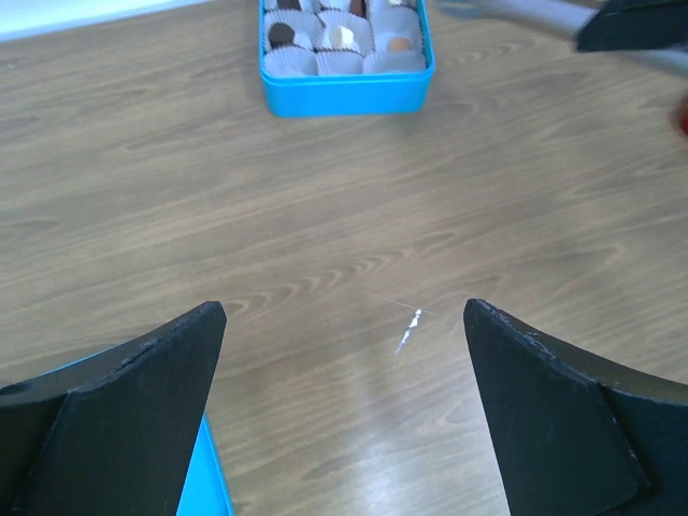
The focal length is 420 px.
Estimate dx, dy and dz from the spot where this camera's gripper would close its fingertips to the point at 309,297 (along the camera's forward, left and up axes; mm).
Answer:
(263, 36, -18)

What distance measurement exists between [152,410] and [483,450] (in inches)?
13.80

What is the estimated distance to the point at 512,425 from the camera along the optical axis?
0.11 metres

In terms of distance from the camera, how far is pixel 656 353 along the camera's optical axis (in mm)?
407

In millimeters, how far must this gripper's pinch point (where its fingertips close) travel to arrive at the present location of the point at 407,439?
271

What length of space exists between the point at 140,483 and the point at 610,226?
19.51 inches

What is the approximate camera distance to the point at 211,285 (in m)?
0.41

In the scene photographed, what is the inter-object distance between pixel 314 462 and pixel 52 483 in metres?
0.33

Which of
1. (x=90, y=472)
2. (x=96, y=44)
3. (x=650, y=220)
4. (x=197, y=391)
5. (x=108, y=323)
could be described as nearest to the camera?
(x=90, y=472)

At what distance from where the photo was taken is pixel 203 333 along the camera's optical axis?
0.13m

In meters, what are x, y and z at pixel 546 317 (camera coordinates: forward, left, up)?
(0.414, -0.197, -0.056)

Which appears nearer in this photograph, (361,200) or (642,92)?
(361,200)

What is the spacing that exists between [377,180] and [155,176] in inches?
9.43

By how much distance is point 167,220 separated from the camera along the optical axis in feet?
1.42

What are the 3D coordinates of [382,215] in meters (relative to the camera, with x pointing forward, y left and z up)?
(0.444, -0.036, 0.048)

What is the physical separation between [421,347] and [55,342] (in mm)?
345

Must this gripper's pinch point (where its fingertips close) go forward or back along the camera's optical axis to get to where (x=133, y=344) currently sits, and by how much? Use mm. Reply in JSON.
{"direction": "back", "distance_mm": 47}

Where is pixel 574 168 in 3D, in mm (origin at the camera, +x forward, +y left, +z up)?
(472, -257, 105)

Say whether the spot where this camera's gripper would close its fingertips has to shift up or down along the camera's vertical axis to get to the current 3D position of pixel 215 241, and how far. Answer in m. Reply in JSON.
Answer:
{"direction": "up", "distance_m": 0.038}

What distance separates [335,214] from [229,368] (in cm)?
18.5

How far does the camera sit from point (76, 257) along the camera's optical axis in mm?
417

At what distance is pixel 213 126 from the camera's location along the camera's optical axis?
0.47m

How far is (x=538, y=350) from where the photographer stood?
0.10 metres

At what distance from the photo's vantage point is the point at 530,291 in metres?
0.42

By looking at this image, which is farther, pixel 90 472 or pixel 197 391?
pixel 197 391

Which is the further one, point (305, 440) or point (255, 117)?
point (255, 117)

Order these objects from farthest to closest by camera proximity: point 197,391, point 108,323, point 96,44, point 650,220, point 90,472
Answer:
1. point 96,44
2. point 650,220
3. point 108,323
4. point 197,391
5. point 90,472
